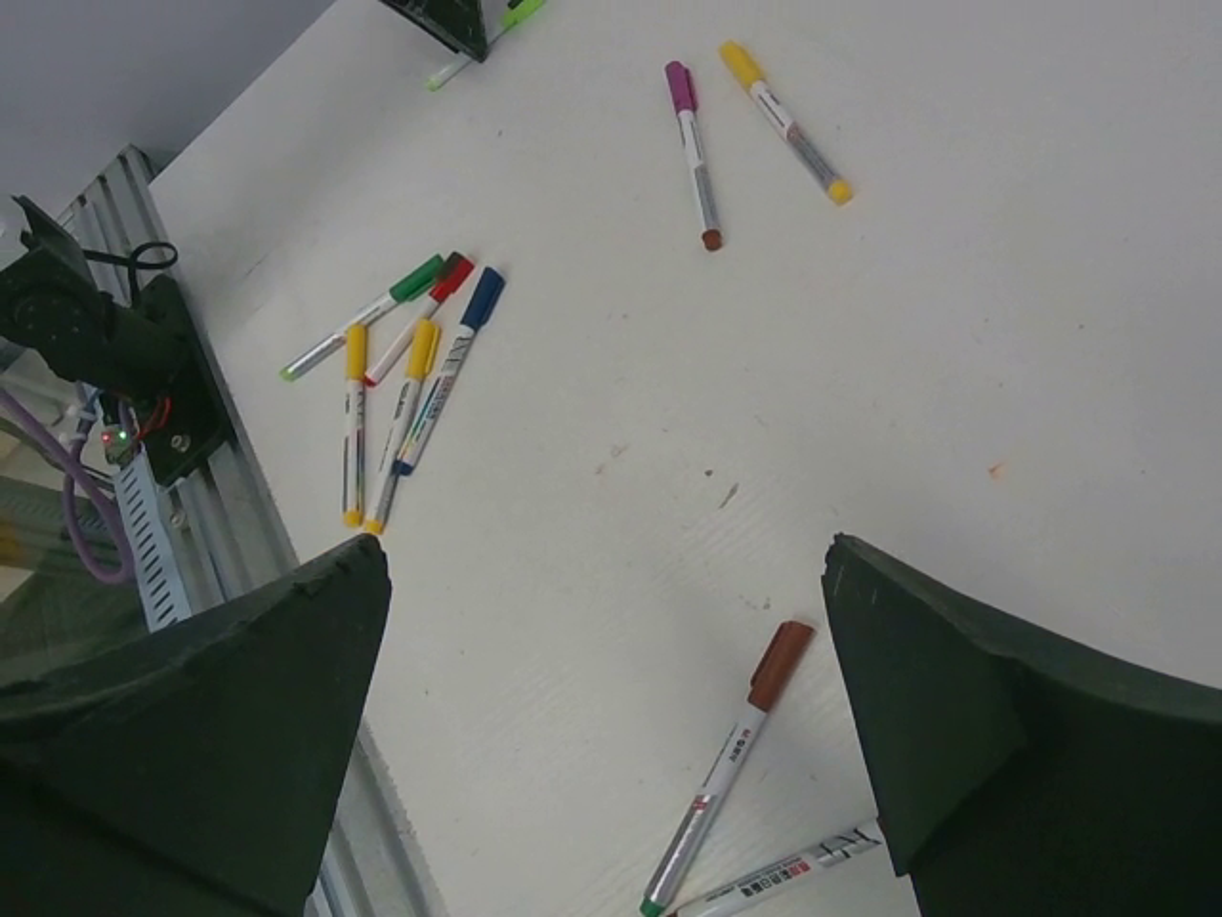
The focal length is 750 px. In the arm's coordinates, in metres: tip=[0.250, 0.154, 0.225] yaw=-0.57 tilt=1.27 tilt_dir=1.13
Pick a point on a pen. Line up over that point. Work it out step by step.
Pen: pixel (745, 67)
Spot straight below the gripper: (790, 657)
Error right in the image ≈ 0.002 m
Error up in the image ≈ 0.338 m
Image right, in the arm's axes = (cos(yaw), sin(yaw)) = (cos(-0.57), sin(-0.57)) = (0.842, -0.540)
Image up, in the arm's axes = (-sin(yaw), cos(yaw)) = (0.540, 0.842)
Move = error right · image right + error up · image up = 0.002 · (0.842, -0.540) + 0.338 · (0.540, 0.842) = (0.184, 0.284) m
Target = tip + move = (0.250, 0.154) + (0.184, 0.284) = (0.434, 0.438) m
Length of the move = √(0.184² + 0.284²) = 0.338 m
Lined up already (within 0.02 m)? 0.338 ≥ 0.02, so no
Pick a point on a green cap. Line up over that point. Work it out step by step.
Green cap: pixel (422, 277)
Spot straight below the gripper: (790, 657)
Error right in the image ≈ -0.219 m
Error up in the image ≈ 0.251 m
Image right, in the arm's axes = (cos(yaw), sin(yaw)) = (cos(-0.57), sin(-0.57)) = (0.842, -0.540)
Image up, in the arm's axes = (-sin(yaw), cos(yaw)) = (0.540, 0.842)
Move = error right · image right + error up · image up = -0.219 · (0.842, -0.540) + 0.251 · (0.540, 0.842) = (-0.049, 0.330) m
Target = tip + move = (0.250, 0.154) + (-0.049, 0.330) = (0.201, 0.484) m
Length of the move = √((-0.049)² + 0.330²) = 0.334 m
Lined up already (within 0.02 m)? 0.334 ≥ 0.02, so no
